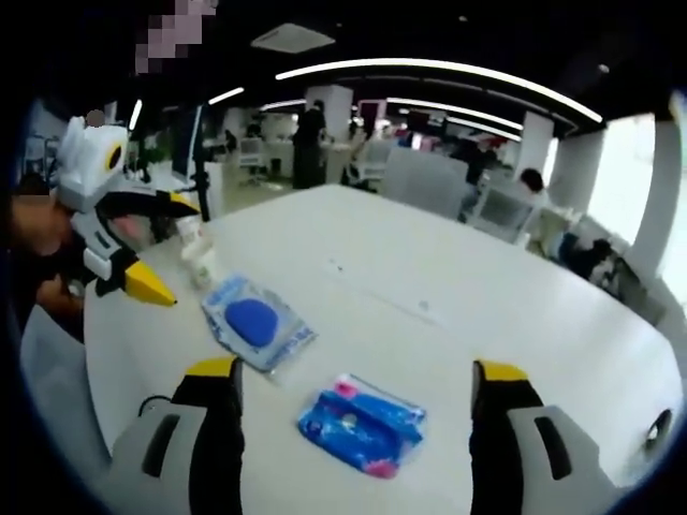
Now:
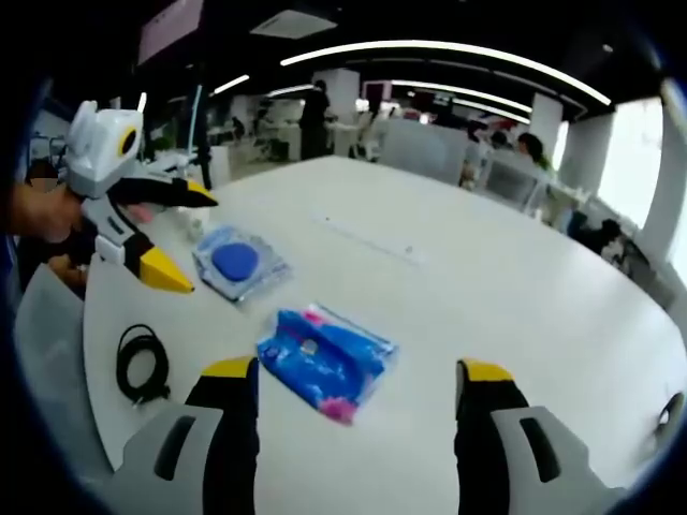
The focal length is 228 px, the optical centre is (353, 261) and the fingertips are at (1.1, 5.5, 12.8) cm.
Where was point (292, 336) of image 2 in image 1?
[332, 410]
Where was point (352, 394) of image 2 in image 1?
[392, 456]
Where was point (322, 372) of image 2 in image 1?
[363, 441]
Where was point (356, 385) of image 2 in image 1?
[395, 449]
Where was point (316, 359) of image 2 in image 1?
[356, 430]
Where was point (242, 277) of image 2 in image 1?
[263, 342]
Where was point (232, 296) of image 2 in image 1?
[259, 366]
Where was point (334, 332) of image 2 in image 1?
[368, 401]
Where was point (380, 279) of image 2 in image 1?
[401, 341]
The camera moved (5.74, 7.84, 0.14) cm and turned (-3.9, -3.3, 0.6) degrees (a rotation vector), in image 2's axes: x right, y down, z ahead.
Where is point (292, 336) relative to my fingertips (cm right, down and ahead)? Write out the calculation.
In image 1: (332, 410)
Lens distortion: large, but it mostly cancels out here
Corrected for the turn = (332, 410) rotated by (3.9, 3.3, -0.6) degrees = (347, 388)
Parallax in x = 347 − 292 = 55 px
Pixels from centre = 347 − 353 = -6 px
Depth = (focal length × move right − pixels from centre × move ahead) ÷ parallax = (228 × 5.74 − (-6) × 0.14) ÷ 55 = (1308.72 − (-0.84)) ÷ 55 = 1309.56 ÷ 55 = 23.8 cm
Right of the camera ≈ -6.8 cm
Down from the camera ≈ 8.4 cm
From the fingertips = (right, down, depth) − fingertips = (-6.8, 8.4, 23.8) − (1.1, 5.5, 12.8) = (-7.9, 2.9, 11.0) cm
Between the fingers? no
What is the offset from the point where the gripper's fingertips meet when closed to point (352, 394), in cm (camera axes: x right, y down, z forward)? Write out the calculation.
In image 1: (392, 456)
Lens distortion: too large to triangulate
Depth by eye ≈ 19.2 cm
Right of the camera ≈ -0.1 cm
Down from the camera ≈ 12.8 cm
From the fingertips = (right, down, depth) − fingertips = (-0.1, 12.8, 19.2) − (1.1, 5.5, 12.8) = (-1.2, 7.3, 6.4) cm
Between the fingers? no
